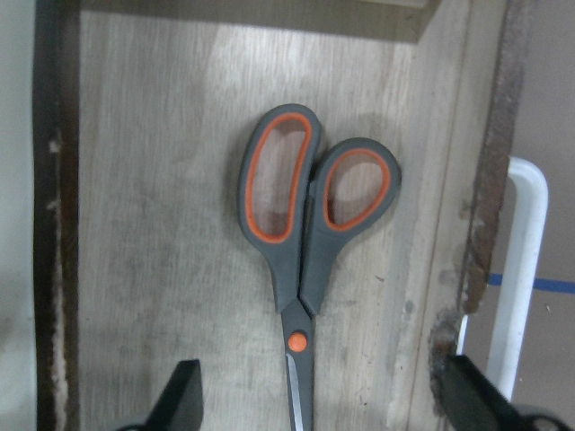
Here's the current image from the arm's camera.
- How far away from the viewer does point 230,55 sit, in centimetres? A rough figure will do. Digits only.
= 20
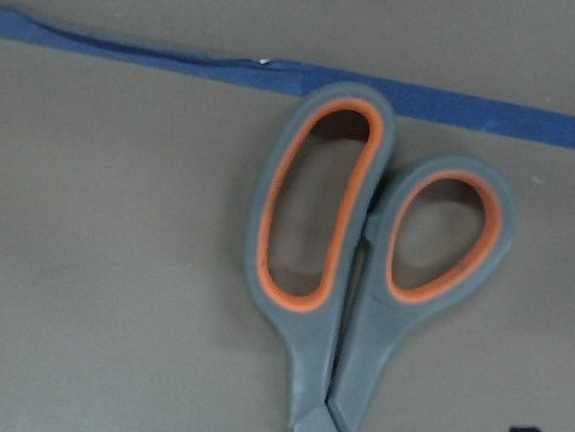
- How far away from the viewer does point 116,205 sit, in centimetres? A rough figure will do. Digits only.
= 17
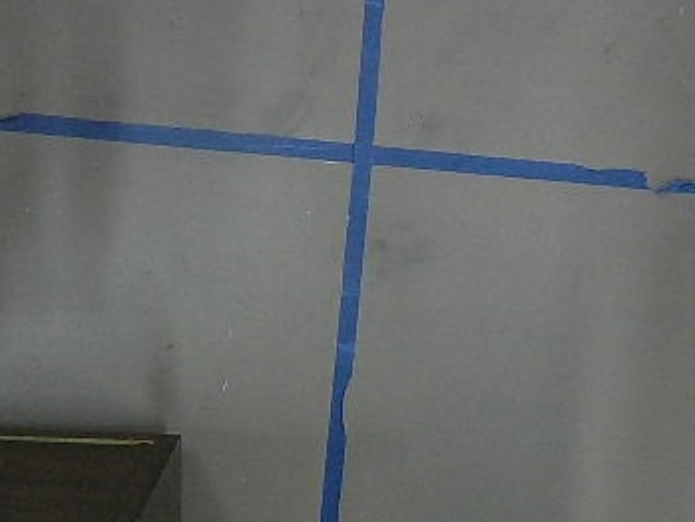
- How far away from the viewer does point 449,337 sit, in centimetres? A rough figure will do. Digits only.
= 50
